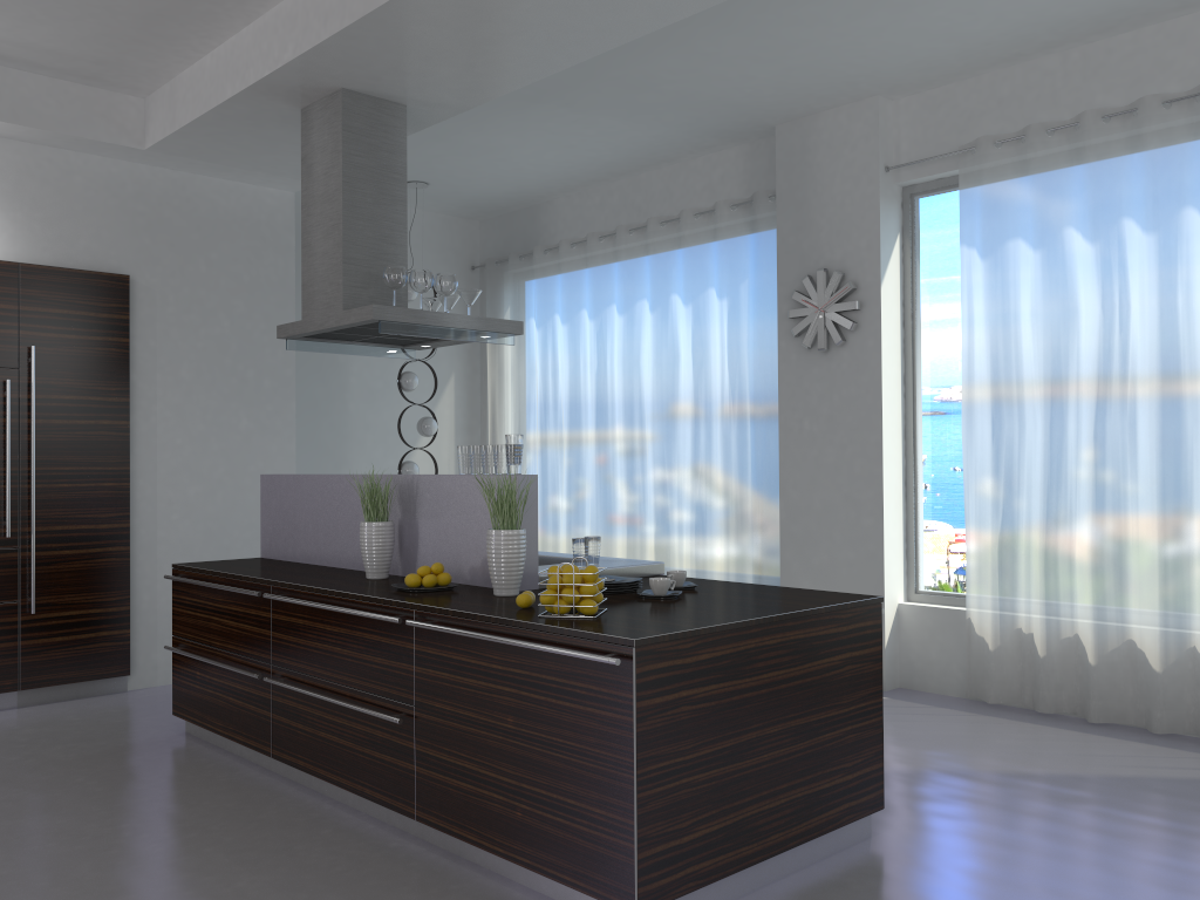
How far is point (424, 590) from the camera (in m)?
4.063
